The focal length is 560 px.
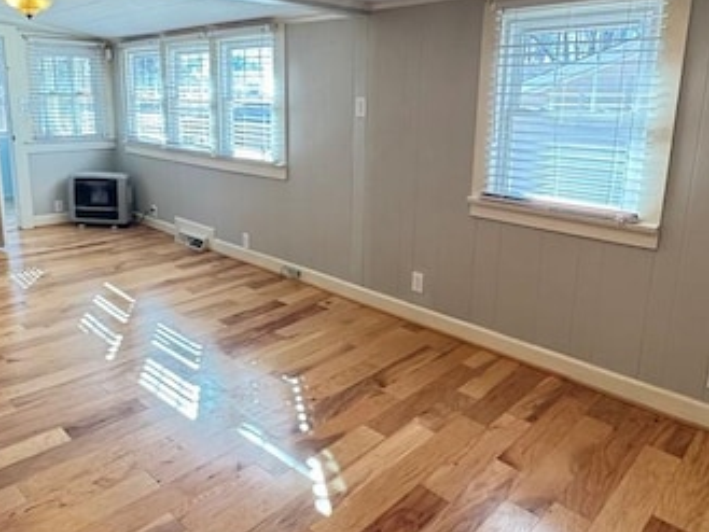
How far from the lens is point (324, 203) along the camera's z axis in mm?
4129

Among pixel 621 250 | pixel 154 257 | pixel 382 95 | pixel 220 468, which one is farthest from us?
pixel 154 257

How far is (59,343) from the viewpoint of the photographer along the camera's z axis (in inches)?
126

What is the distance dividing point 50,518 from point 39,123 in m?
4.90

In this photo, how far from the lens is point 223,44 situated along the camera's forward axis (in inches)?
178

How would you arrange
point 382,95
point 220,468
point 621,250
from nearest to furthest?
1. point 220,468
2. point 621,250
3. point 382,95

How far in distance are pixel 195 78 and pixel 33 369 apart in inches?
120

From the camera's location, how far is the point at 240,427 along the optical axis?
2558 millimetres

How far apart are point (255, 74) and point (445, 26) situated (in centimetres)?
179

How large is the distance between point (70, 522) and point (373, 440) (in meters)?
1.22

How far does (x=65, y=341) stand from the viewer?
3244 millimetres

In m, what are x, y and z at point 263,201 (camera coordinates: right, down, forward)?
(-0.78, -0.56, 4.59)

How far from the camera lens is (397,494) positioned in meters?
2.22

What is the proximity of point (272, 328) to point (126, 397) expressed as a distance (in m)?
1.09

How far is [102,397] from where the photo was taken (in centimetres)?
270

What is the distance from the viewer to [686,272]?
106 inches

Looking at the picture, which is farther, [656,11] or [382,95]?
[382,95]

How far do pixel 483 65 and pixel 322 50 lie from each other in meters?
1.29

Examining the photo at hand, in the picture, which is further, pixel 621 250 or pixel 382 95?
pixel 382 95

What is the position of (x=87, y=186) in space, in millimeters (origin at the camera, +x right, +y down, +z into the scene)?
(-2931, -889, 5786)

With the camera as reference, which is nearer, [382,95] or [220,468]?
[220,468]

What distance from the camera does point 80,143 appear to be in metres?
5.91

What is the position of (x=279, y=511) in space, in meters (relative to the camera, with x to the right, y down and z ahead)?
(-0.29, 0.87, 2.09)
